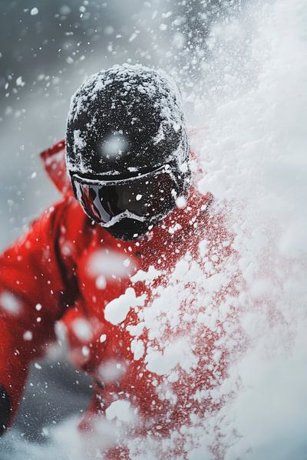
What's the minimum gripper opening that fits around the black ski helmet at (126,143) (mm)? No need to be exact. 195 millimeters
What's the depth to the ski goggles at (127,196) (mm)? No need to be exact. 779 millimeters
How long is the ski goggles at (127,196) from one end to the other (mm)? No need to be exact. 165 millimeters
How long is the black ski helmet at (126,143) in reality (mm)? No need to be exact. 276 millimeters
